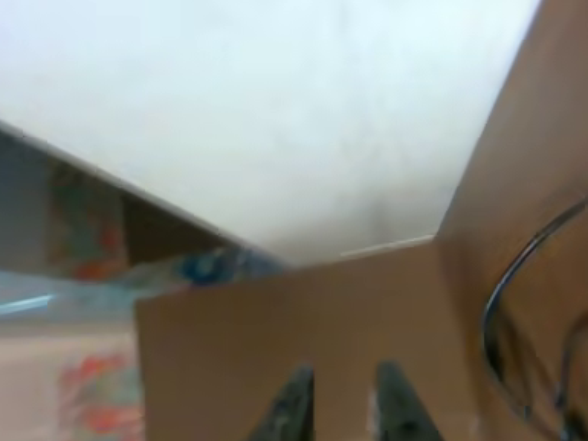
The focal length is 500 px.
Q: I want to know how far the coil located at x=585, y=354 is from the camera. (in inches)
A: 13.8
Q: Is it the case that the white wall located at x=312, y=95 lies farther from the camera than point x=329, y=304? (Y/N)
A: N.
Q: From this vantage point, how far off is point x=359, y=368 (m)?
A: 1.119
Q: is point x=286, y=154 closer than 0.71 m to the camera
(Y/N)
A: Y.
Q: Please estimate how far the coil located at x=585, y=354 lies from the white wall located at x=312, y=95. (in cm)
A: 29.1
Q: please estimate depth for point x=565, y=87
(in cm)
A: 29.4
